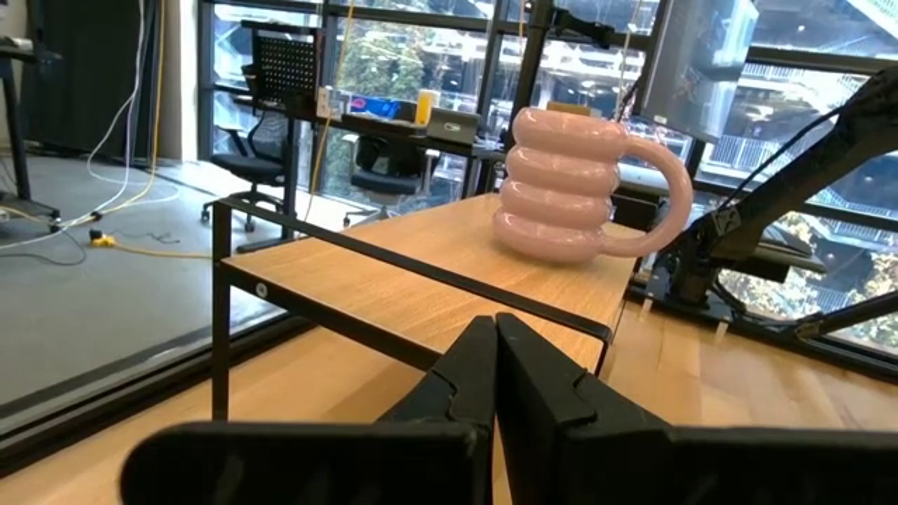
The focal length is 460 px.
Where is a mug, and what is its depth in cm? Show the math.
Position in the image: (563, 181)
Endpoints: (508, 175), (687, 214)
Size in the image = √((687 - 508)² + (214 - 175)²) = 183 px
Real size ≈ 12.4 cm
Depth = focal length × real size / size in the image = 460 × 12.4 / 183 = 31.2 cm
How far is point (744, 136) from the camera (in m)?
2.50
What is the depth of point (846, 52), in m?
2.28
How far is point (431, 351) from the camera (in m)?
0.19
